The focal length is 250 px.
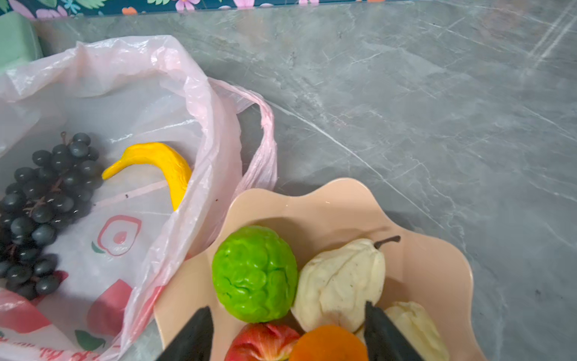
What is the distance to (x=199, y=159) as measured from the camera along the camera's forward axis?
21.8 cm

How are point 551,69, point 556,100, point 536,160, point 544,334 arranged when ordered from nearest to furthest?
point 544,334 < point 536,160 < point 556,100 < point 551,69

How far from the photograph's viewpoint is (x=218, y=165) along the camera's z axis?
0.731 ft

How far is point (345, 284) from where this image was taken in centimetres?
18.9

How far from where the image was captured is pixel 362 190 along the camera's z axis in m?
0.225

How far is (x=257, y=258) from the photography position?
0.599ft

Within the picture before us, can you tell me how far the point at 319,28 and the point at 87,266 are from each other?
18.00 inches

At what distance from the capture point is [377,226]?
230 millimetres

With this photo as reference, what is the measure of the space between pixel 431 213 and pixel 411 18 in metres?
0.320

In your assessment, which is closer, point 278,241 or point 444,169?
point 278,241

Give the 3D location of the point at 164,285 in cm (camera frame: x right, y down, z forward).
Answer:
(-9.6, 7.6, 19.7)

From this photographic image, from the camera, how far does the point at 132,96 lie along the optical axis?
12.06 inches

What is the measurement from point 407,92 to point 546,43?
21.9 centimetres

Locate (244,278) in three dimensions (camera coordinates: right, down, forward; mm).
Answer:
(-30, 64, 180)

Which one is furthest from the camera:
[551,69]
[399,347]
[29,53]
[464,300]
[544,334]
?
[29,53]

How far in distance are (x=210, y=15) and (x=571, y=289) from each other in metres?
0.610

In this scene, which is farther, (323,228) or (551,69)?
(551,69)

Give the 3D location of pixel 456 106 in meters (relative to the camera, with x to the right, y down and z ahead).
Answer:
(0.219, -0.091, 0.332)

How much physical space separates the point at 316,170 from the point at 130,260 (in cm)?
23.3

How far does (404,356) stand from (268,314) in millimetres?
135

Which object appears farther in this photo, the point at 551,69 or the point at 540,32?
the point at 540,32

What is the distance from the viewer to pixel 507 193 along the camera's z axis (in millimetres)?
278

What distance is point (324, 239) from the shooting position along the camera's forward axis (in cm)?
24.9
